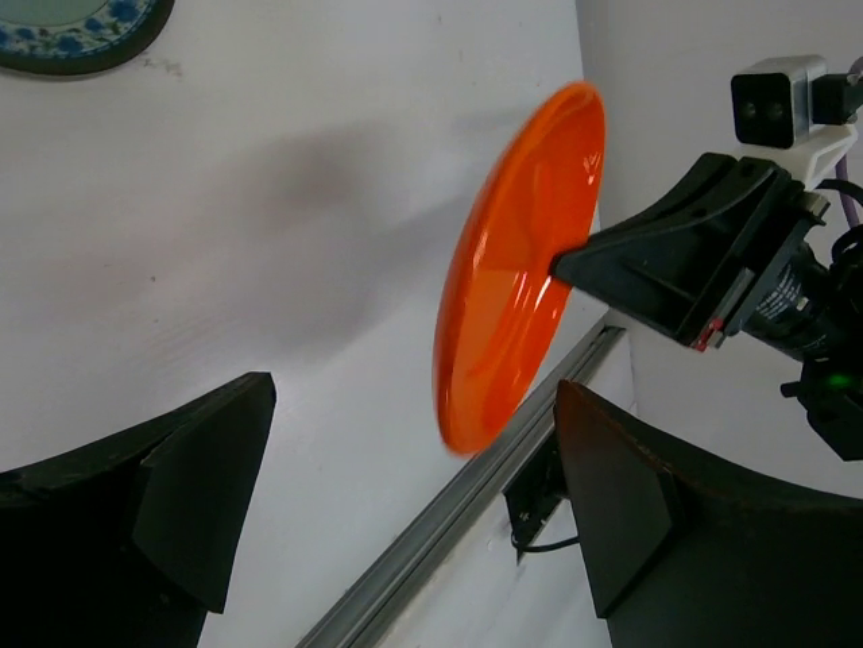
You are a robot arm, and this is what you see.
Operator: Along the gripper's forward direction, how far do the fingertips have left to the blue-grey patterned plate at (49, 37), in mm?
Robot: 170 millimetres.
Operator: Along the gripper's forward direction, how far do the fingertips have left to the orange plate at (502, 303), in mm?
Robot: 88 millimetres.
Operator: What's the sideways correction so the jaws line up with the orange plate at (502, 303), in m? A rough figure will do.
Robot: 0.04 metres to the right.
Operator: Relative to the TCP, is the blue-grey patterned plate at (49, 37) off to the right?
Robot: No.
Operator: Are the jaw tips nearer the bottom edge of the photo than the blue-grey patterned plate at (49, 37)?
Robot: Yes.
